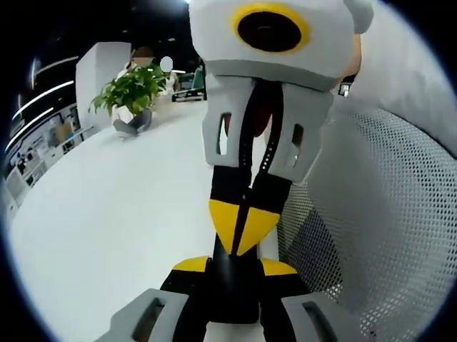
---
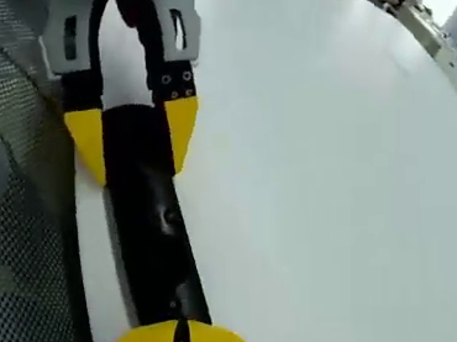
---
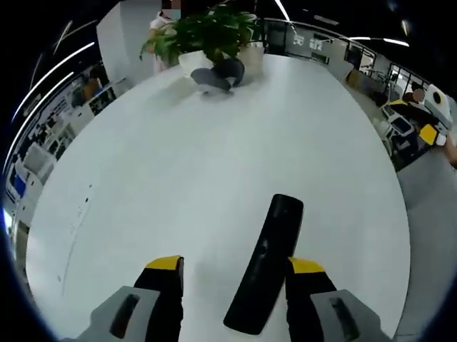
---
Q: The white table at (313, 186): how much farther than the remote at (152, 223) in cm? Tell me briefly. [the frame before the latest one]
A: Around 6.8cm, I think.
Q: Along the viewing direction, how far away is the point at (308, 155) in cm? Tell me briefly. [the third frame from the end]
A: Depth: 7.8cm.
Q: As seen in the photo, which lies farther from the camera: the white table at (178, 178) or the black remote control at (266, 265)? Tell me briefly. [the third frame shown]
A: The white table is deeper.
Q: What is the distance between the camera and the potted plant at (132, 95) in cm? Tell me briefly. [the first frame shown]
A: Somewhere near 41.0cm.
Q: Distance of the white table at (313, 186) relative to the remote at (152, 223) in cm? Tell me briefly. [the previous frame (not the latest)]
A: Approximately 12.7cm.
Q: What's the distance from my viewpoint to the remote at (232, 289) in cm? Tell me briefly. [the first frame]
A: 8.4cm or so.
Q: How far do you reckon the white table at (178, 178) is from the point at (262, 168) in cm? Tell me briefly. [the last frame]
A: Just about 11.4cm.
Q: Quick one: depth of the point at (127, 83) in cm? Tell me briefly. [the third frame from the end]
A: It's roughly 36.5cm from the lens.
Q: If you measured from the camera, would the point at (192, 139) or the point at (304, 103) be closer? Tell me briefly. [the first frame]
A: That would be the point at (304, 103).
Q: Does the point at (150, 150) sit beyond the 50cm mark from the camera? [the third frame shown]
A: no
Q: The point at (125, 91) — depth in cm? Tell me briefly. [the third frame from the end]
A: Maybe 38.3cm.
